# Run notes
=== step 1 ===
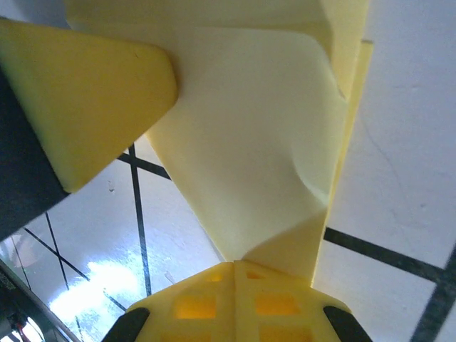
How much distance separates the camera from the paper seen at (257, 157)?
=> Approximately 7.4 centimeters.
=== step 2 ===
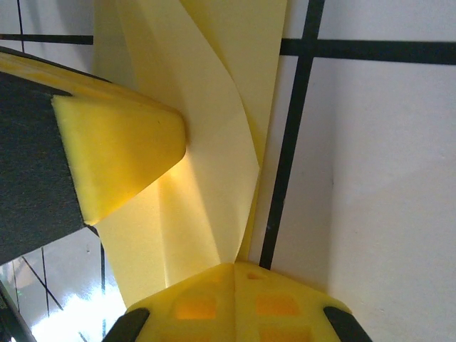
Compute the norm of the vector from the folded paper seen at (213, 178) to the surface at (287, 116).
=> About 3.3 centimeters apart.
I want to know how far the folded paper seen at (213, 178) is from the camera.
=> That's 9.3 centimeters.
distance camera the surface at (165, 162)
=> Maybe 9.1 centimeters.
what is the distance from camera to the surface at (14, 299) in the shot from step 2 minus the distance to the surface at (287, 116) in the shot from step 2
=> Around 26.4 centimeters deeper.
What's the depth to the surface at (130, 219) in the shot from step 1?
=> 12.3 centimeters.
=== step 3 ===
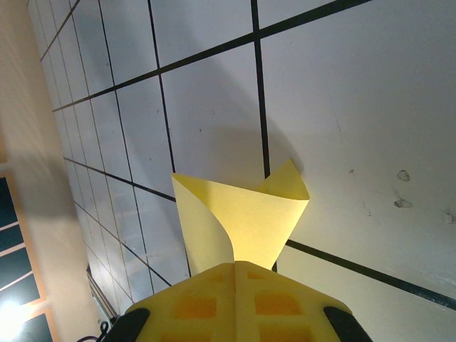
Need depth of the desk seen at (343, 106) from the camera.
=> It's roughly 10.4 centimeters from the lens.
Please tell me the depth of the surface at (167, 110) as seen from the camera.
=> About 20.7 centimeters.
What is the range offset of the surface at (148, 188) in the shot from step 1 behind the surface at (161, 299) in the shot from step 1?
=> Approximately 4.0 centimeters.
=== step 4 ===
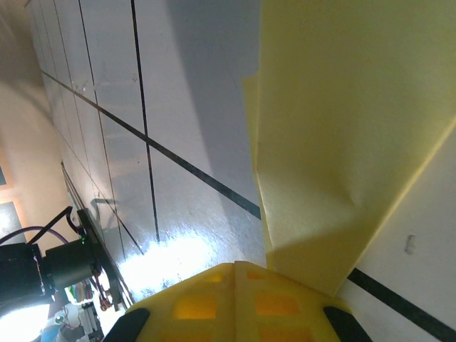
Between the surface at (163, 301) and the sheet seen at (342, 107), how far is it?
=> Estimated: 5.9 centimeters.
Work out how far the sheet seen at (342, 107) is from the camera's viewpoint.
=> Close to 5.4 centimeters.
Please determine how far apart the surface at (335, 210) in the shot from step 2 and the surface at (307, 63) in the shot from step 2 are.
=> About 3.6 centimeters, straight-line.
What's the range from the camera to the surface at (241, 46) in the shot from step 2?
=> Its depth is about 7.8 centimeters.
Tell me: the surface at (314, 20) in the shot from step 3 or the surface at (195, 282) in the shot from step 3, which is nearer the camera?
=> The surface at (195, 282) in the shot from step 3 is nearer.
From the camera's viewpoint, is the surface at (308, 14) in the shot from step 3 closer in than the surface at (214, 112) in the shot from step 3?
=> Yes
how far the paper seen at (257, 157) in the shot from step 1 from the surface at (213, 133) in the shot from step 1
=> That's roughly 1.5 centimeters.
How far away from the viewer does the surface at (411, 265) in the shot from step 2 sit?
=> Maybe 6.1 centimeters.
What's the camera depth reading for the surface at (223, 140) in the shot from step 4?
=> About 9.0 centimeters.
